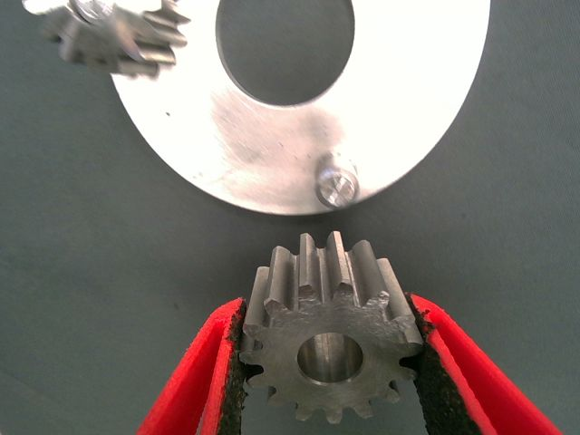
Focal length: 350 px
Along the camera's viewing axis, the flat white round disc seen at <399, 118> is 127 mm out.
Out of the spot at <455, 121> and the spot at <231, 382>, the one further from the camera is the spot at <455, 121>.
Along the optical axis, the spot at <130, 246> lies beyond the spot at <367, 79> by 41 mm.
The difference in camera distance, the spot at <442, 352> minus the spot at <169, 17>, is -43 mm.
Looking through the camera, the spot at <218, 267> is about 163 mm away.
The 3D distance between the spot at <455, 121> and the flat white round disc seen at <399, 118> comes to 22 mm.
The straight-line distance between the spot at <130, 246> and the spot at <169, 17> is 100 mm.
